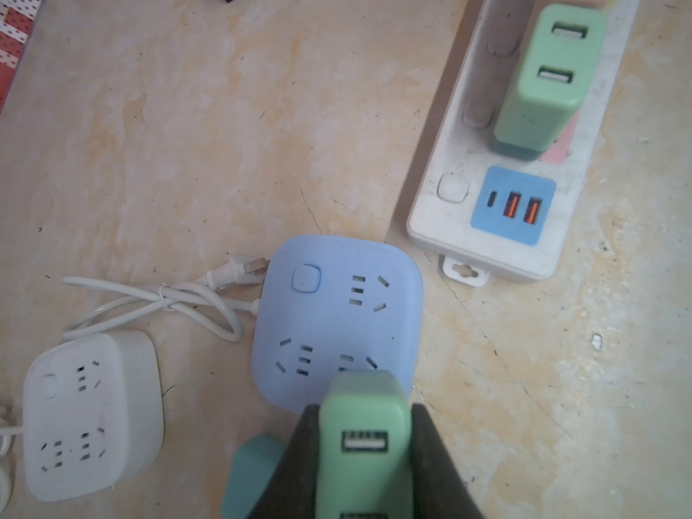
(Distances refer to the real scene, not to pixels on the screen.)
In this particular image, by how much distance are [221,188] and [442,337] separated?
20.0 cm

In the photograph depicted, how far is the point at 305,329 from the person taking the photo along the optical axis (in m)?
0.175

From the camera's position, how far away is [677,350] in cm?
14.0

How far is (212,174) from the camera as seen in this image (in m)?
0.250

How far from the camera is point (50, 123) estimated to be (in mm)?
325

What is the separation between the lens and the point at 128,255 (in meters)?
0.267

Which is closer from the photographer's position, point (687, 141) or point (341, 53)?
point (687, 141)

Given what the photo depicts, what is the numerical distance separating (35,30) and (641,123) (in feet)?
1.931

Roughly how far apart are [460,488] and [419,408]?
1.09 inches

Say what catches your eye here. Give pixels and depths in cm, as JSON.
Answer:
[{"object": "white power strip", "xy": [451, 134], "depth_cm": 16.1}, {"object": "white socket block", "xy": [88, 413], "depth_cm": 21.6}, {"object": "green plug", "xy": [363, 418], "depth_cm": 7.8}, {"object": "blue socket block", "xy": [334, 315], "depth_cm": 16.9}, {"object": "tabletop", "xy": [213, 134], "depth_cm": 25.5}]

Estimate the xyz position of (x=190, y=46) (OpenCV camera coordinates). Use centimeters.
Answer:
(-14.3, -18.4, 27.8)

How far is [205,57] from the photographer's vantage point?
0.270m

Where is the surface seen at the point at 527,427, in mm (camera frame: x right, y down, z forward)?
(102, 88, 157)

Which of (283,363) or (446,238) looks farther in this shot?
(283,363)

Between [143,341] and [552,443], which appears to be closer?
[552,443]

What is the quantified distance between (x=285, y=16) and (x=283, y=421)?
0.299 meters

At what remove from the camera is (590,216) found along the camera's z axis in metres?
0.160

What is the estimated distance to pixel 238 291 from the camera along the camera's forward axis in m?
0.227
